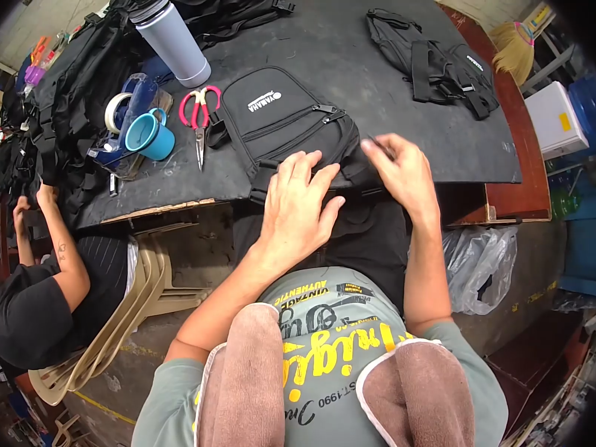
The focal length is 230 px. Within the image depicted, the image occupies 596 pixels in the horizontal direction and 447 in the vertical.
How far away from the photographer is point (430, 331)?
0.300m

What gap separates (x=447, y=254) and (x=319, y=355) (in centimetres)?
72.8

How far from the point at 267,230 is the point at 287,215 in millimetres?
37

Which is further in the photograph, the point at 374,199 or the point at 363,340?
the point at 374,199

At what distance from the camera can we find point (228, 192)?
0.393m

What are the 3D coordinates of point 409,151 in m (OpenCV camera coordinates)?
(0.162, -0.105, 0.290)

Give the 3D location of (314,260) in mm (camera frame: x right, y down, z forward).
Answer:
(36, 80, 490)

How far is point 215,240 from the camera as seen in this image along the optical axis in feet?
3.961

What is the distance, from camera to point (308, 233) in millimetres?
296

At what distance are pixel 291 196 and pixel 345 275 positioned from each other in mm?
189

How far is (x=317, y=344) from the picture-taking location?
0.250 metres

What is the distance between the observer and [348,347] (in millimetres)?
238

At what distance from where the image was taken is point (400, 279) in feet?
1.471

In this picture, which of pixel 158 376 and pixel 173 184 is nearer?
pixel 158 376

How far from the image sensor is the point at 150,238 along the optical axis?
0.732 metres

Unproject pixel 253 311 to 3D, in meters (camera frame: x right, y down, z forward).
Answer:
(-0.056, 0.113, 0.275)

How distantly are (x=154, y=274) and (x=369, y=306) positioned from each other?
0.730 meters

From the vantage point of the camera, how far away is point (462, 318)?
1.125m

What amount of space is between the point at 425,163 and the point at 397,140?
5.5cm

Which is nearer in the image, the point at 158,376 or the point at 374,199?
the point at 158,376

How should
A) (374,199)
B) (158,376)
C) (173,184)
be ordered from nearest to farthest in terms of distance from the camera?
(158,376)
(173,184)
(374,199)

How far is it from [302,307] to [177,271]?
3.897ft

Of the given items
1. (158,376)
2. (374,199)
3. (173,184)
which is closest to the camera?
(158,376)
